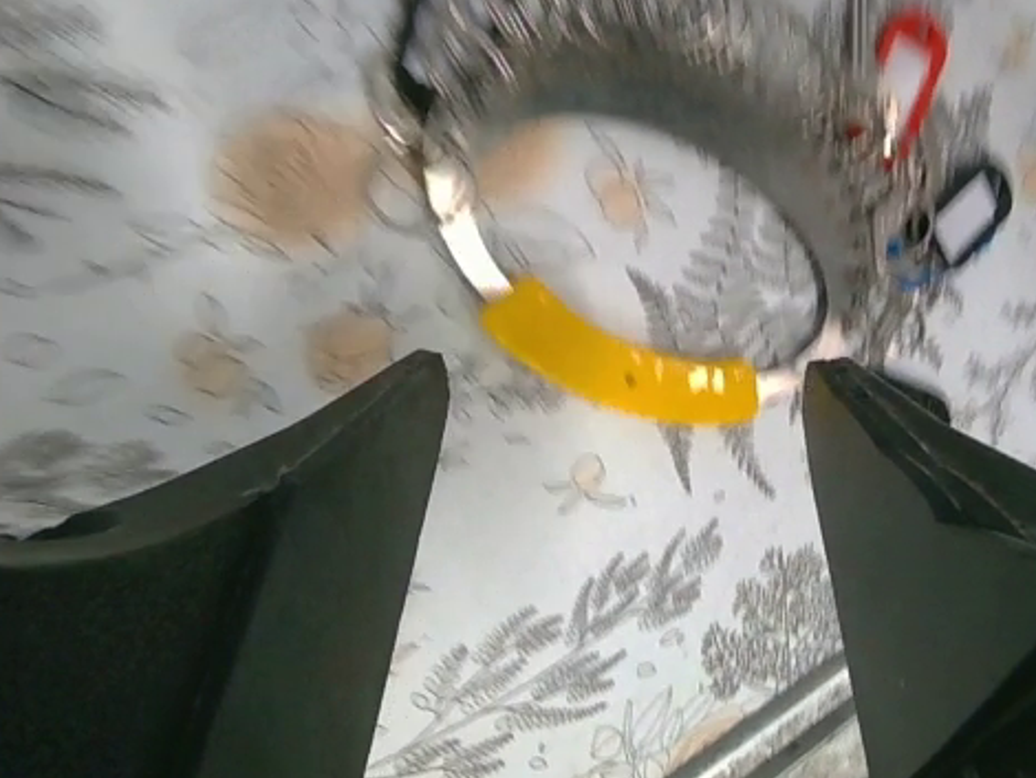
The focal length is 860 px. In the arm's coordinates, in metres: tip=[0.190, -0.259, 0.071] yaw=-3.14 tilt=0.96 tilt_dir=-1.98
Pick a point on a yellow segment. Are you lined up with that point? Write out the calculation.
Yellow segment: at (633, 380)
Spot straight below the gripper: (507, 347)
Offset right in the picture ≈ 0.033 m
Offset up in the picture ≈ -0.010 m
Picture right, in the arm's axes = (cos(yaw), sin(yaw)) = (cos(-3.14), sin(-3.14)) = (-1.000, -0.002)
Picture up, in the arm's axes = (-sin(yaw), cos(yaw)) = (0.002, -1.000)
Move = offset right × picture right + offset up × picture up = 0.033 × (-1.000, -0.002) + (-0.010) × (0.002, -1.000) = (-0.033, 0.010) m
Goal = tip + move = (0.190, -0.259) + (-0.033, 0.010) = (0.157, -0.249) m
Length of the move = √((-0.033)² + 0.010²) = 0.034 m
Lined up (within 0.02 m)? 0.034 ≥ 0.02, so no
